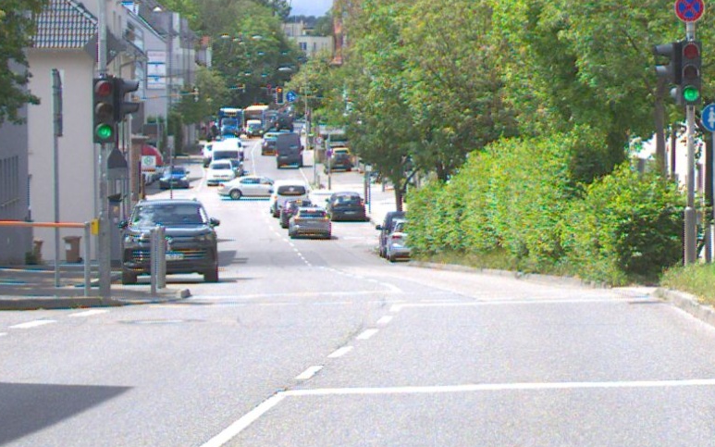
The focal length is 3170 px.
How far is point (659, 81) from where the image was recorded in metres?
47.7

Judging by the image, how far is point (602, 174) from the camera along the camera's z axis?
5519 centimetres

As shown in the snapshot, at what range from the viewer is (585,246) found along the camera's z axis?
56.0 metres

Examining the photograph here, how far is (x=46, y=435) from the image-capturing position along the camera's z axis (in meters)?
21.6

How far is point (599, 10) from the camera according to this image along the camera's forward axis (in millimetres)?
47130

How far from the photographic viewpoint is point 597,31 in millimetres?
49469

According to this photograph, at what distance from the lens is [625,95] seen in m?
53.1

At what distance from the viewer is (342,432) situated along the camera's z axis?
68.8ft

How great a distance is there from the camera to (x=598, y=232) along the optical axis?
53603mm
